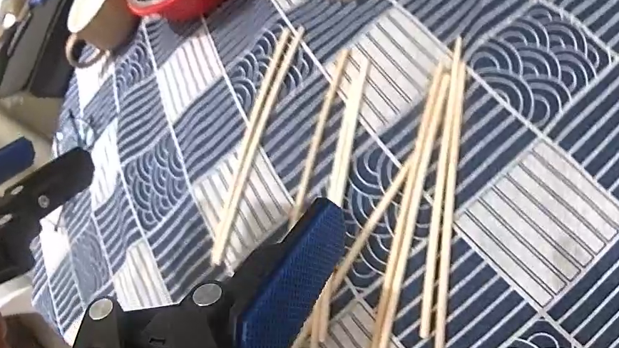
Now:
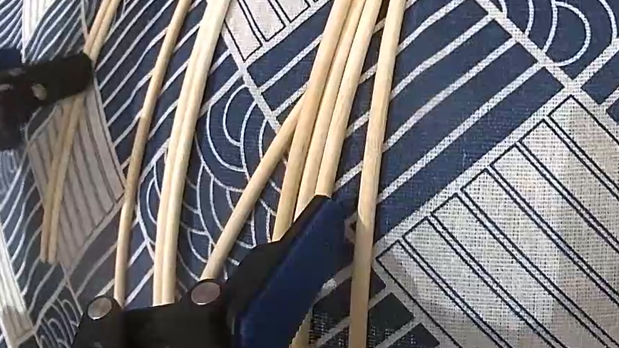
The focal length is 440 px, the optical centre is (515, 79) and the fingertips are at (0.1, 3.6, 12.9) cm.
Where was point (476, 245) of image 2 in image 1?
[501, 210]
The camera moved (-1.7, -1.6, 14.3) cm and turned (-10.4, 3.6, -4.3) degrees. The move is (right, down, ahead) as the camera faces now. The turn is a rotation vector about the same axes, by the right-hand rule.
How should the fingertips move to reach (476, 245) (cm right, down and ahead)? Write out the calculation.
In image 1: (501, 210)
Lens distortion: small
With the camera's turn undone = (501, 210) rotated by (10.4, -3.6, 4.3) degrees = (468, 125)
Disparity in y = 125 - 245 = -120 px
Pixels from centre = 125 - 79 = 46 px
Depth = (focal length × move down - pixels from centre × move ahead) / disparity = (440 × (-1.6) - 46 × 14.3) / (-120) = (-704 - 657.8) / (-120) = -1361.8 / (-120) = 11.3 cm
Right of the camera ≈ -1.1 cm
Down from the camera ≈ 4.5 cm
From the fingertips = (right, down, depth) - fingertips = (-1.1, 4.5, 11.3) - (0.1, 3.6, 12.9) = (-1.2, 0.9, -1.6) cm
Would closing now pinch that exact spot? yes
